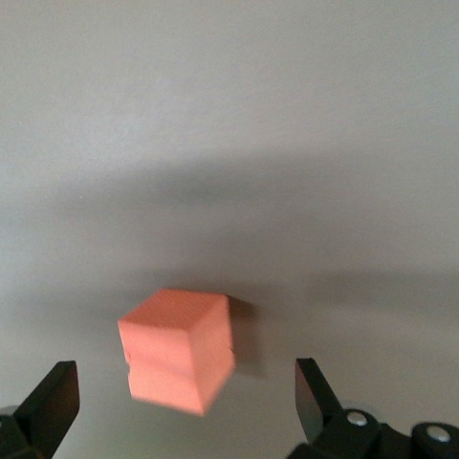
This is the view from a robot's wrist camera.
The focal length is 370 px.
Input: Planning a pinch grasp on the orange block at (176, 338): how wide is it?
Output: 3.0 inches
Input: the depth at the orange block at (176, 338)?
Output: 9.1 inches
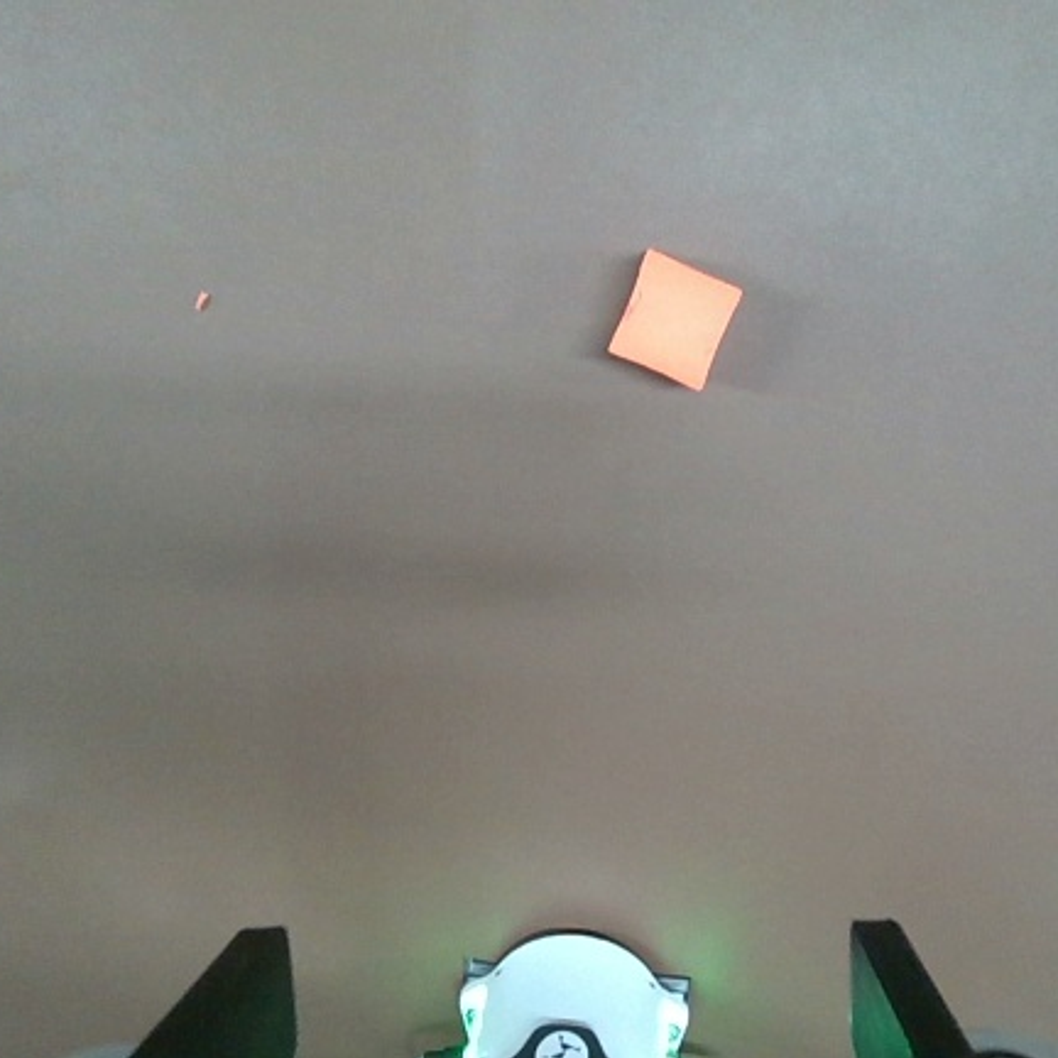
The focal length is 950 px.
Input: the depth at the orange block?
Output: 21.7 inches
